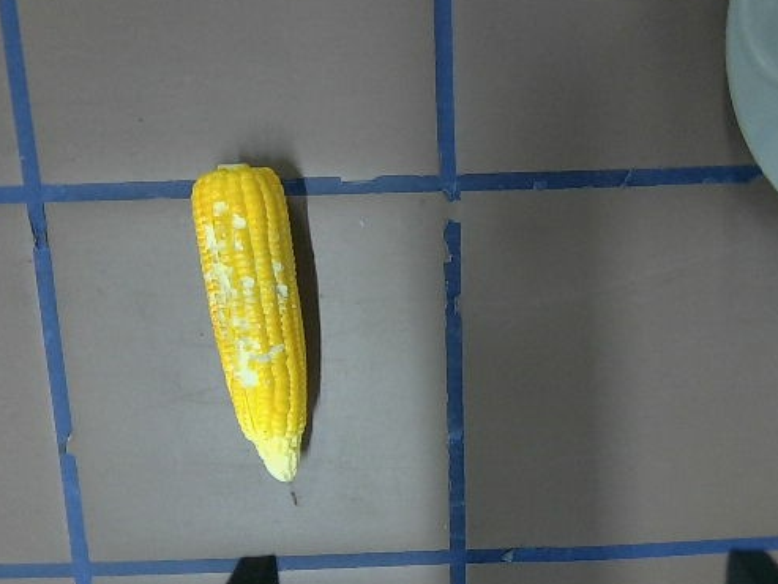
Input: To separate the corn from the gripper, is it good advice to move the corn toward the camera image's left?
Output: yes
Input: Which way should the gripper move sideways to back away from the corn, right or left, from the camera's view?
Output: right
